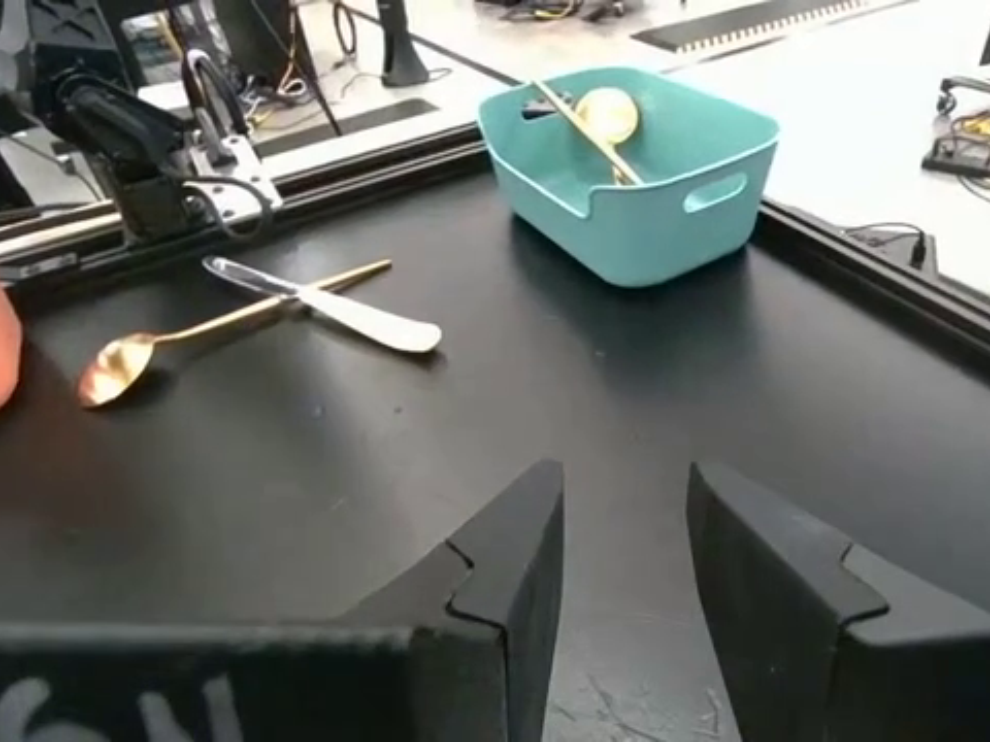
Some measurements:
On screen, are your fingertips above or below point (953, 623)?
above
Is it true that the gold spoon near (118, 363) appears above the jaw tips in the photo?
yes
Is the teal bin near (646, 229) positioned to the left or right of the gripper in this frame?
right
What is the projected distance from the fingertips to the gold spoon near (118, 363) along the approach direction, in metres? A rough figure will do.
about 0.27 metres
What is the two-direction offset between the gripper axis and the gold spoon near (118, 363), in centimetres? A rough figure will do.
28 centimetres left; 8 centimetres down
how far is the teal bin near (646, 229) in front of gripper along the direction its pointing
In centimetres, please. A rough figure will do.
about 31 centimetres
